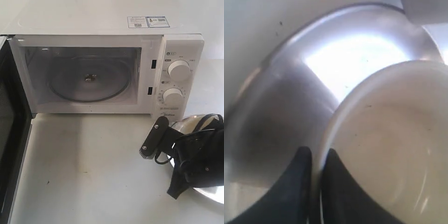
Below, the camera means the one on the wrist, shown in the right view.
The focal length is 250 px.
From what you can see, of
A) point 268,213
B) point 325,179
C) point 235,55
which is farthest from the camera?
point 235,55

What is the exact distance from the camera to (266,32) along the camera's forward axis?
0.150 m

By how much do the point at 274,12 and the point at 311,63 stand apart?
39mm

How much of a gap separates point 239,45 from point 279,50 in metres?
0.024

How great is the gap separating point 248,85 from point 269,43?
0.100 ft

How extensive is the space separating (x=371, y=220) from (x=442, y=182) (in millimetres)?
119

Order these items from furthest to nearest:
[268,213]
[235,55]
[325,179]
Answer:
[235,55] → [325,179] → [268,213]

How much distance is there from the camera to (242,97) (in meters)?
0.142

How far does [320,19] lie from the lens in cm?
16.5

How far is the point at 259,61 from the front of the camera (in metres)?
0.150

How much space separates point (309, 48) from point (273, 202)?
112 mm

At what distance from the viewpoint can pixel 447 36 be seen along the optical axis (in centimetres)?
29.1

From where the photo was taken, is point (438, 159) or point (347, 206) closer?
point (347, 206)

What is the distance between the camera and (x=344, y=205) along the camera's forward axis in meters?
0.074

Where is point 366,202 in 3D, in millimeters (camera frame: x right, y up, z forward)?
(9, -28, 77)

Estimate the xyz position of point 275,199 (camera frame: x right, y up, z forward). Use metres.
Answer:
(-0.018, -0.026, 0.074)

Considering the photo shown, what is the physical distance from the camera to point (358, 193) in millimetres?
82

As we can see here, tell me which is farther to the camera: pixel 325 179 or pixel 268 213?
pixel 325 179

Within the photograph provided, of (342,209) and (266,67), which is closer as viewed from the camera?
(342,209)

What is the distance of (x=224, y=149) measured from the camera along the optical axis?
136mm

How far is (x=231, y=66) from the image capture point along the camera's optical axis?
5.47 inches

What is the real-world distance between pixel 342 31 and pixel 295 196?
5.16 inches

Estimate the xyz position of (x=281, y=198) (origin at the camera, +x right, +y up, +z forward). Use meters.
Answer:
(-0.017, -0.026, 0.075)
